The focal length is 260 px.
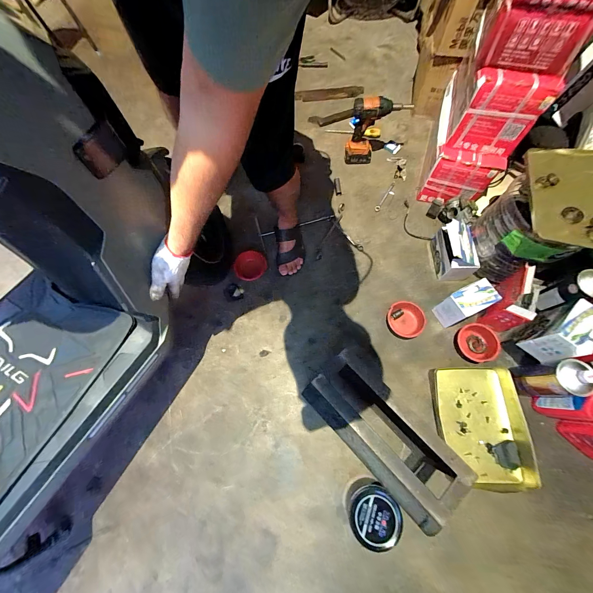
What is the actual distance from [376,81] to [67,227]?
173.0 cm

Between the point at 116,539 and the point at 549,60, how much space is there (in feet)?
5.688

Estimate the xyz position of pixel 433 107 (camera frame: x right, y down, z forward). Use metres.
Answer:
(0.596, -0.822, 1.142)

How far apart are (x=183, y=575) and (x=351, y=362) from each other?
74.9 centimetres

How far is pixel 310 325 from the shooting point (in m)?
0.942

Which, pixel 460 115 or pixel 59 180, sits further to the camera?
pixel 460 115

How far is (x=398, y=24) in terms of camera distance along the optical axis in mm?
1539

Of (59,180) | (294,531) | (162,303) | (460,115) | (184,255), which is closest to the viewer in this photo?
(59,180)

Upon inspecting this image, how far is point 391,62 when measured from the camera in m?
1.487

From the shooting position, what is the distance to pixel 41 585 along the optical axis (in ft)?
2.408

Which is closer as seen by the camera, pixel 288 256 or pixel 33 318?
pixel 33 318

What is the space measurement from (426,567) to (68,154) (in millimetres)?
1162

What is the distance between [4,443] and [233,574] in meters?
0.645

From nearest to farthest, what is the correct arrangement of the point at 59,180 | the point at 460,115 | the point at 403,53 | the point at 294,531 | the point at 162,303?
the point at 59,180
the point at 162,303
the point at 294,531
the point at 460,115
the point at 403,53

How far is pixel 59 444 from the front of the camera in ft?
1.643

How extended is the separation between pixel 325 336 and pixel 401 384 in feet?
0.941

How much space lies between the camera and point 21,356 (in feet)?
1.821

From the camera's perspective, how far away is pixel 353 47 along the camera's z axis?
1550mm

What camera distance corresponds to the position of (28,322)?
0.599m

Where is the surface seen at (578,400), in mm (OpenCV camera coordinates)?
(721, 266, 669)

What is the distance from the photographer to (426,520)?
0.506 meters

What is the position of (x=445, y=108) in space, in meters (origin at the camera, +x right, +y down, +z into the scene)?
(0.576, -0.725, 1.010)

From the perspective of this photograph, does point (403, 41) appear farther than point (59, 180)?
Yes
